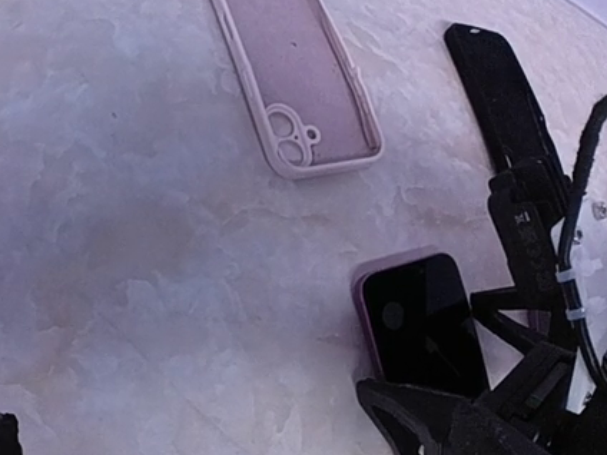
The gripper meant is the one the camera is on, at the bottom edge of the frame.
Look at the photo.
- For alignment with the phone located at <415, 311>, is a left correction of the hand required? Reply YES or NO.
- NO.
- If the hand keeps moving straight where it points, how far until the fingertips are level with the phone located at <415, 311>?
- About 0.14 m.
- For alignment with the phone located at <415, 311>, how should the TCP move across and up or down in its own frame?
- Right: 0.10 m; down: 0.08 m.
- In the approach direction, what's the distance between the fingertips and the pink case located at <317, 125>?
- About 0.21 m.
